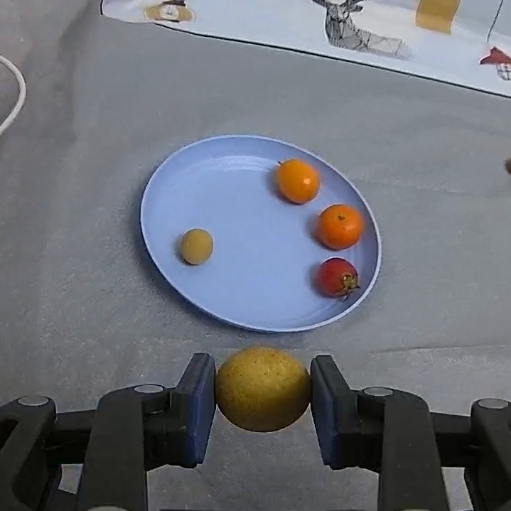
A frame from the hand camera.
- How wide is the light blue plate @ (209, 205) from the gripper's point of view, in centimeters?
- around 19.6 centimeters
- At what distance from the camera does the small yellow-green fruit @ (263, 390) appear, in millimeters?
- around 128 millimeters
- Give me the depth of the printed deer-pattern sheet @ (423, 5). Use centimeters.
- around 69.8 centimeters
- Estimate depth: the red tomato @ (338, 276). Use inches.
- around 15.8 inches
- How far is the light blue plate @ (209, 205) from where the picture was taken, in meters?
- around 0.438 meters
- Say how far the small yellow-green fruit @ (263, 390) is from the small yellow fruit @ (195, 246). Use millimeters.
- around 271 millimeters
